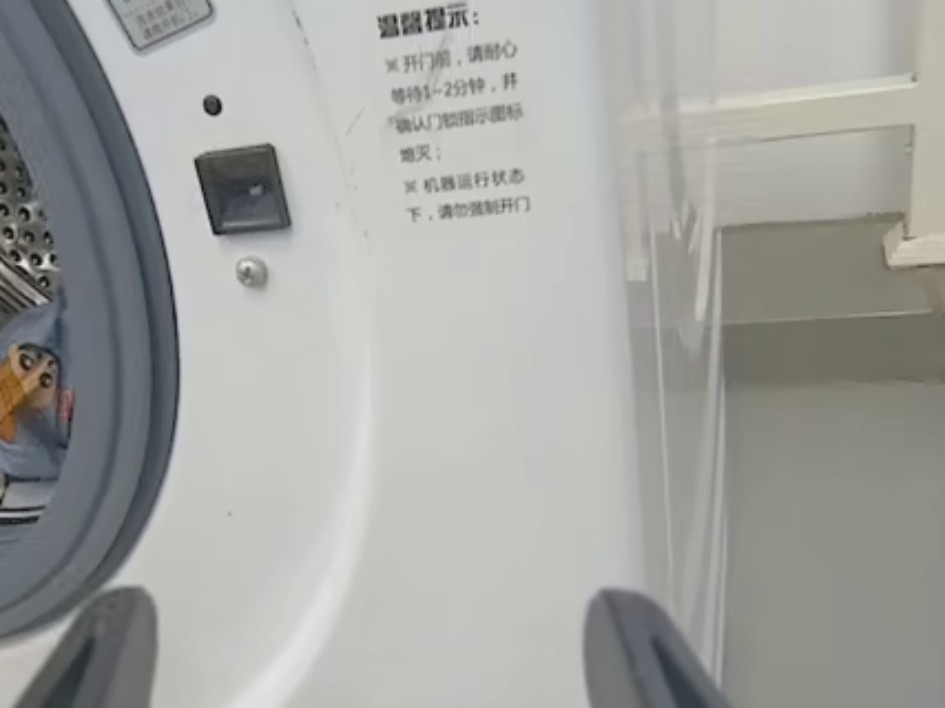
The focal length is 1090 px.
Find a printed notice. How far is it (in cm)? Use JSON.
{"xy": [450, 51], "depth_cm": 22.2}
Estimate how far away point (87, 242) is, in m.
0.29
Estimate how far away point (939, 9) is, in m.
0.85
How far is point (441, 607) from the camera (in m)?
0.30
